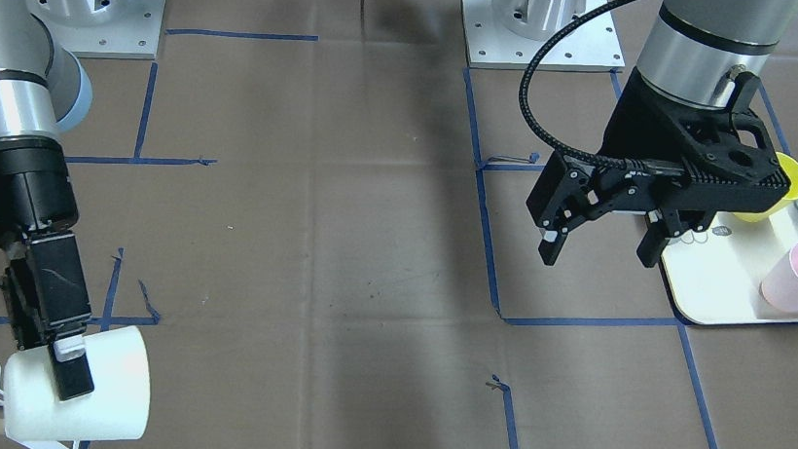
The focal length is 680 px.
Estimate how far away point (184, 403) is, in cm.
79.8
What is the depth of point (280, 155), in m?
0.979
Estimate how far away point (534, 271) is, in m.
0.905
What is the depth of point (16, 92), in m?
0.473
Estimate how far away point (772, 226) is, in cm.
95.2
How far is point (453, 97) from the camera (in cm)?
104.4
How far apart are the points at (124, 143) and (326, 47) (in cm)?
34.9
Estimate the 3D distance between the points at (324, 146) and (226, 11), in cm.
31.1
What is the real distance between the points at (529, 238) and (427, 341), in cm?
21.4
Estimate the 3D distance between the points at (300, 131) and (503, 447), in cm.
51.4
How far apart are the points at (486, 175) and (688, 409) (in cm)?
39.8
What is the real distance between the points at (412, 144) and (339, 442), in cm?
43.9
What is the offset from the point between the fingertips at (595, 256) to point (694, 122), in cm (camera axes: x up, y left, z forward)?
9.5, -1.7, -13.8
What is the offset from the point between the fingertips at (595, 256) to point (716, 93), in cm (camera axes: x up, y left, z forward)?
11.2, -2.8, -14.6
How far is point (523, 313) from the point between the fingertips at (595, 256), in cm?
30.5
